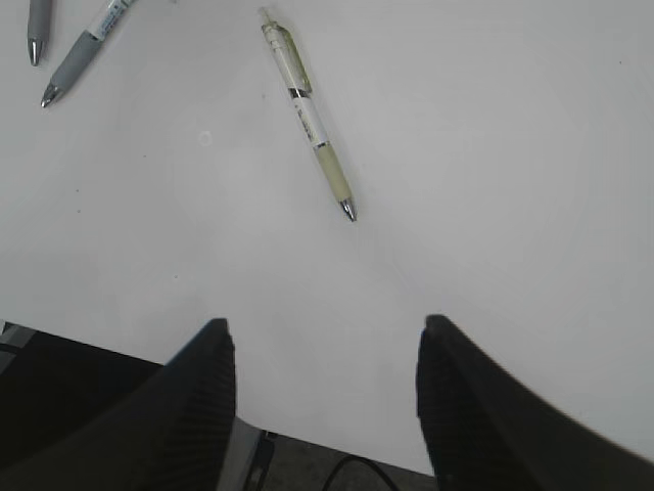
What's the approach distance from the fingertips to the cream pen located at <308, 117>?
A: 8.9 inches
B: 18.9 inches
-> A
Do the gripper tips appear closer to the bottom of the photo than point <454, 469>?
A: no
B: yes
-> A
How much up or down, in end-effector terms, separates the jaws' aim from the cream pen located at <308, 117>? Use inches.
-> up: 0.1 inches
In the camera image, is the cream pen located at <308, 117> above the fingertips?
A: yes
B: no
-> A
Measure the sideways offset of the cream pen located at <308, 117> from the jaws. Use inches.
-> left: 0.2 inches
